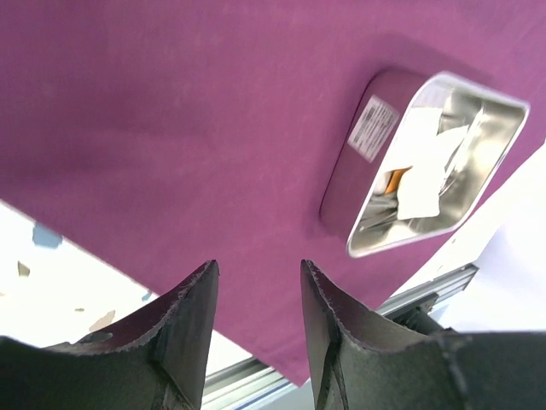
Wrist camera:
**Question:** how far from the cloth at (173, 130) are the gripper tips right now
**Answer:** approx. 89 mm

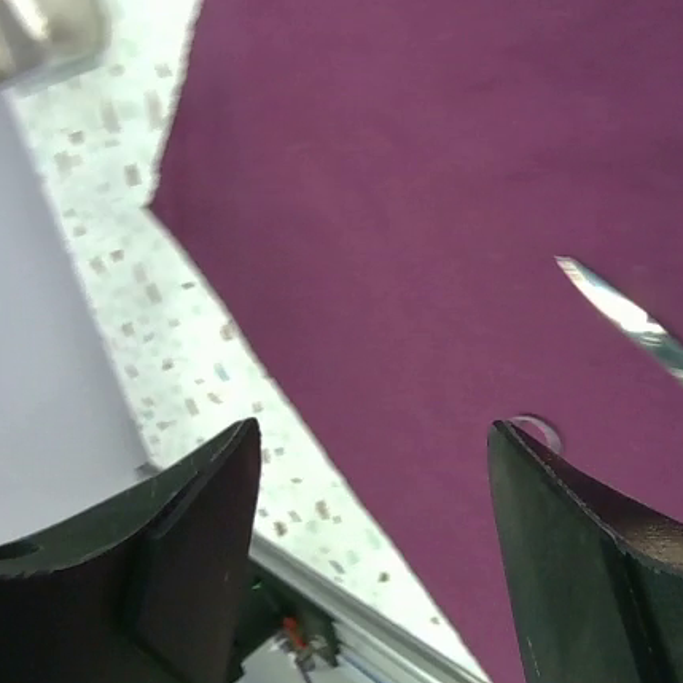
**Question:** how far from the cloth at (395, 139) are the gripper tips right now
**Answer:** approx. 189 mm

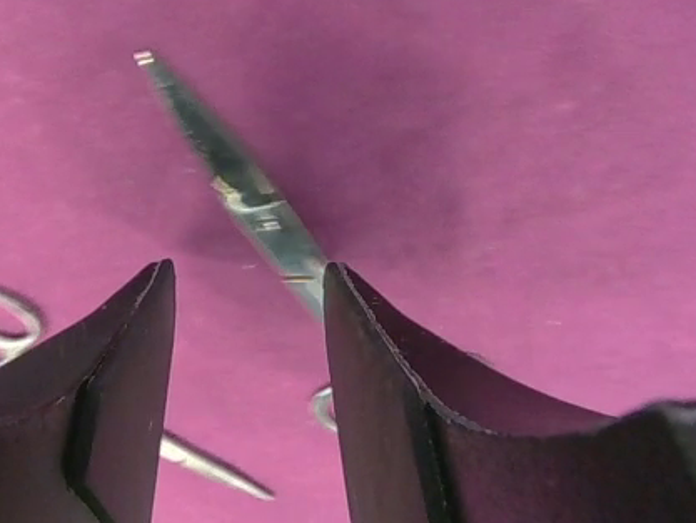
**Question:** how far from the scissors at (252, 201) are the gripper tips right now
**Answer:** approx. 17 mm

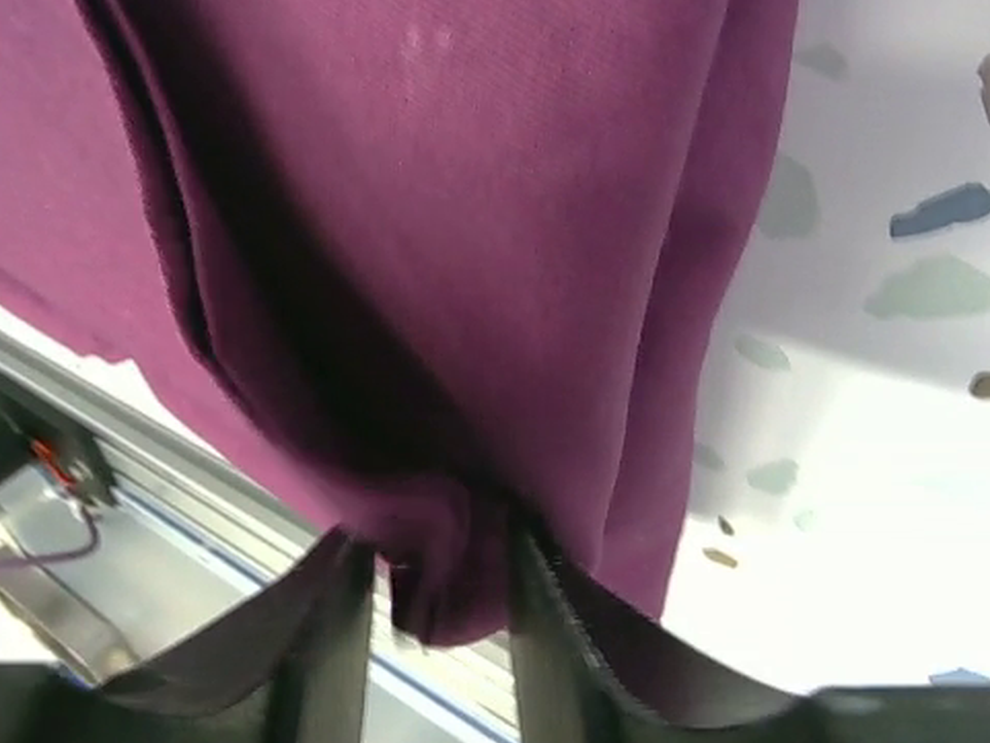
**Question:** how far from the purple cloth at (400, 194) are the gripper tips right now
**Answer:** approx. 69 mm

